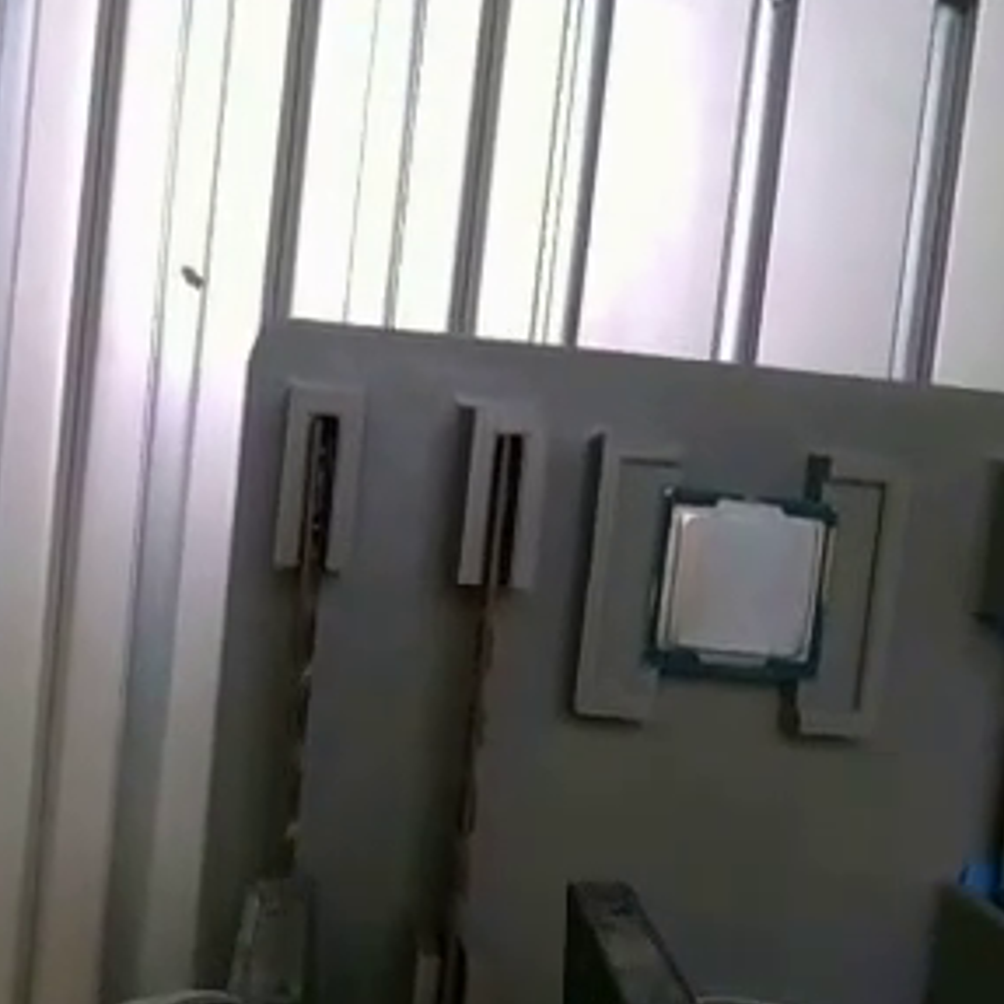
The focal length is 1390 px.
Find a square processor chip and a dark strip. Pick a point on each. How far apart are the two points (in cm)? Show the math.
Square processor chip: at (743, 585), depth ≈ 28.2 cm
Dark strip: at (302, 743), depth ≈ 29.2 cm
Gap across the image ≈ 9.6 cm
Depth gap = 29.2 - 28.2 = 1.0 cm
Straight-line distance = sqrt(gap across the image^2 + depth gap^2) = sqrt(9.6^2 + 1.0^2) = 9.7 cm
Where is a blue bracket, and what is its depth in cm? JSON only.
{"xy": [995, 956], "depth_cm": 27.8}
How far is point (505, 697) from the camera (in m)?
0.292
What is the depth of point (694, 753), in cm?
29.5
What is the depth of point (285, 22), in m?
0.288
